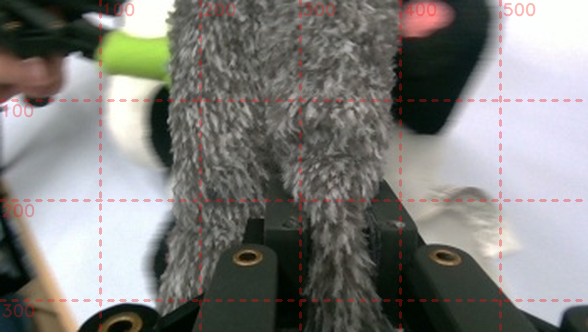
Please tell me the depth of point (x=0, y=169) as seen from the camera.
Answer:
around 390 millimeters
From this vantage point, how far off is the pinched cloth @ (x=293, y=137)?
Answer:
around 93 millimeters
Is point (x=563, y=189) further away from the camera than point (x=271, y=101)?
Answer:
yes
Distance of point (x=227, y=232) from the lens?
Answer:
around 104 millimeters
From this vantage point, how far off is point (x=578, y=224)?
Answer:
around 174 millimeters
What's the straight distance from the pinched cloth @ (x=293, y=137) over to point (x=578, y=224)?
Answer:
around 165 millimeters
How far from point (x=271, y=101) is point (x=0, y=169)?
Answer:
around 426 millimeters
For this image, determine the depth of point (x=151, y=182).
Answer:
around 297 millimeters
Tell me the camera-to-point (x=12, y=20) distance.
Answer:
around 216 millimeters
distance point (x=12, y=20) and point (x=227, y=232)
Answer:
around 213 millimeters
